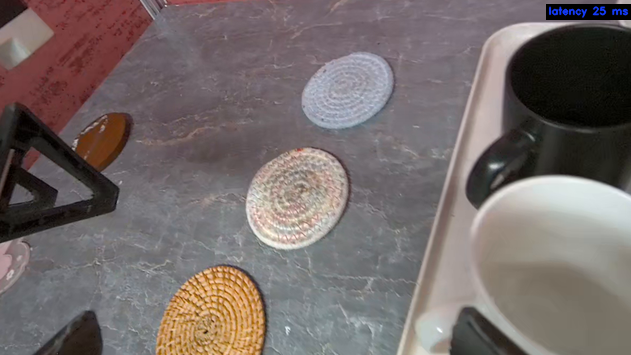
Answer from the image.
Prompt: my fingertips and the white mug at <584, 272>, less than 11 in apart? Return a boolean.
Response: True

